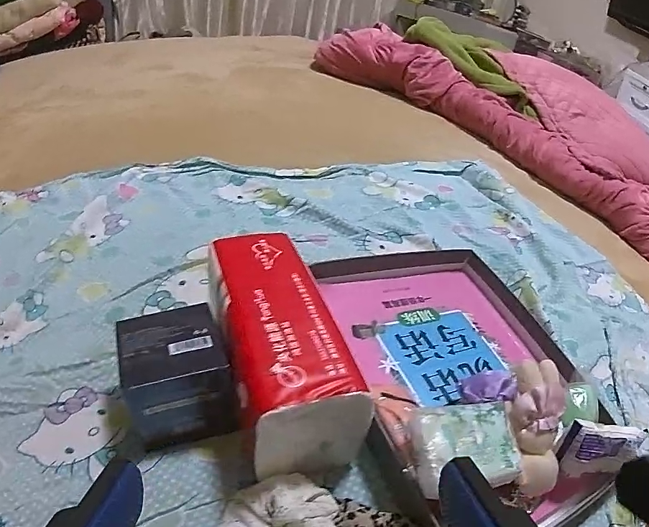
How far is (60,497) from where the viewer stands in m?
0.23

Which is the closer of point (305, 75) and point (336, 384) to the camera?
point (336, 384)

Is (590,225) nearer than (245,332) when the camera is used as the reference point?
No

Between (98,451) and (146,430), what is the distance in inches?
1.78

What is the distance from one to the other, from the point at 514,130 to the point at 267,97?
1.769 ft

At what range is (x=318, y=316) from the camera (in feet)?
0.95

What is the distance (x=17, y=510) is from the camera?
207mm

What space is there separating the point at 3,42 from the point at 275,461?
6.025ft

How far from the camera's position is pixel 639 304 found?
0.53 meters

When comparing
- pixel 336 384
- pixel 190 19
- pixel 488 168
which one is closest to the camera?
pixel 336 384

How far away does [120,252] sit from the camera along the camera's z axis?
44.7 centimetres

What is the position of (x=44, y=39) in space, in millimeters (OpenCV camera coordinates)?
(-1058, -954, 1334)

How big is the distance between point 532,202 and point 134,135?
27.69 inches

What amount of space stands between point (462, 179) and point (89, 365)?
2.114 ft

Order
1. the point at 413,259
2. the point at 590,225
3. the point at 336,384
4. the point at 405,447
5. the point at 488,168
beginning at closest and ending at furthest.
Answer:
the point at 336,384 → the point at 405,447 → the point at 413,259 → the point at 590,225 → the point at 488,168

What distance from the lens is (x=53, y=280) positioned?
394 millimetres

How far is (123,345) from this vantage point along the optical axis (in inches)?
10.91

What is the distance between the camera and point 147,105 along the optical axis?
32.24 inches

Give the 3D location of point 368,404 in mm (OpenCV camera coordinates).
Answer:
(27, 83, 253)

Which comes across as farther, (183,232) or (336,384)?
(183,232)

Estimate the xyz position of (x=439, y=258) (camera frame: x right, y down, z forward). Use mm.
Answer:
(128, -9, 483)

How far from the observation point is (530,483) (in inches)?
10.27

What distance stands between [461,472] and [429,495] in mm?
162
